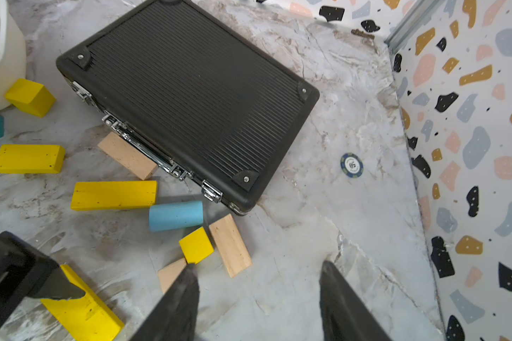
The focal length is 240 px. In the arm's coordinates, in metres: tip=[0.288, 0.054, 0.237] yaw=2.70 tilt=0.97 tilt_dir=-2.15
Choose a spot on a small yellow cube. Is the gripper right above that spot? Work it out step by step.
Small yellow cube: pixel (197, 244)
Spot straight below the gripper: (225, 276)
Offset right in the image ≈ -0.037 m
Offset up in the image ≈ 0.029 m
Image right, in the arm's axes = (cos(yaw), sin(yaw)) = (cos(2.70), sin(2.70)) = (-0.904, 0.427)
Image up, in the arm's axes = (-sin(yaw), cos(yaw)) = (-0.427, -0.904)
Move = offset right × image right + offset up × image up = -0.037 × (-0.904, 0.427) + 0.029 × (-0.427, -0.904) = (0.021, -0.042) m
Goal = tip + move = (0.288, 0.054) + (0.021, -0.042) = (0.309, 0.012) m
Length of the move = √(0.021² + (-0.042)²) = 0.047 m
Lined up (within 0.02 m)? 0.047 ≥ 0.02, so no
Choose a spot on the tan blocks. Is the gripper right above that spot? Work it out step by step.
Tan blocks: pixel (231, 248)
Spot straight below the gripper: (225, 276)
Offset right in the image ≈ 0.002 m
Offset up in the image ≈ 0.026 m
Image right, in the arm's axes = (cos(yaw), sin(yaw)) = (cos(2.70), sin(2.70)) = (-0.904, 0.427)
Image up, in the arm's axes = (-sin(yaw), cos(yaw)) = (-0.427, -0.904)
Move = offset right × image right + offset up × image up = 0.002 × (-0.904, 0.427) + 0.026 × (-0.427, -0.904) = (-0.013, -0.023) m
Goal = tip + move = (0.288, 0.054) + (-0.013, -0.023) = (0.275, 0.031) m
Length of the move = √((-0.013)² + (-0.023)²) = 0.026 m
Lined up (within 0.02 m)? 0.026 ≥ 0.02, so no
